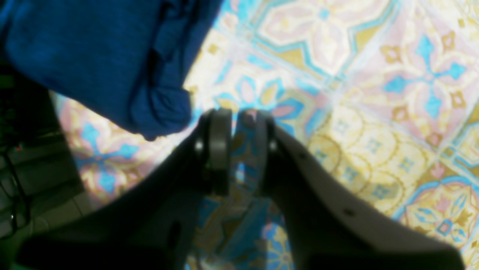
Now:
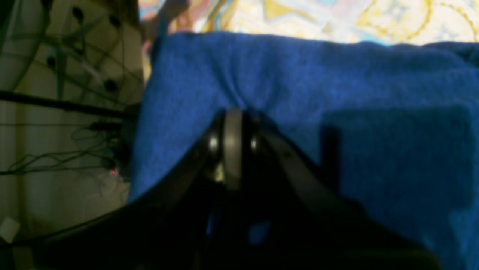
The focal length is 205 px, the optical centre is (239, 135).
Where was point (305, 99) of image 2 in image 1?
out of view
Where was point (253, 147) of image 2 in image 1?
on the gripper
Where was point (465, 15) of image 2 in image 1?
out of view
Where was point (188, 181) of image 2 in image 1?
on the gripper
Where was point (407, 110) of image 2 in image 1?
out of view
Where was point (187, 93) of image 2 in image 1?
out of view
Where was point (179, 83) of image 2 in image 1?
out of view
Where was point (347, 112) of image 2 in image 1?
out of view
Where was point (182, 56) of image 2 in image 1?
out of view
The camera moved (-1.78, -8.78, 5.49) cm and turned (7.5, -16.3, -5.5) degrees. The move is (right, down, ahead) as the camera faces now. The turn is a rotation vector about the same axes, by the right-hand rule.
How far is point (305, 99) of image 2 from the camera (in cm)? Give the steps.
Match in image 1: out of view, so can't triangulate
Depth by eye ≈ 10.4 cm
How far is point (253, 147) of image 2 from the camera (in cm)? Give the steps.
Match in image 1: it moves with the camera, so can't triangulate
Depth by eye ≈ 9.8 cm
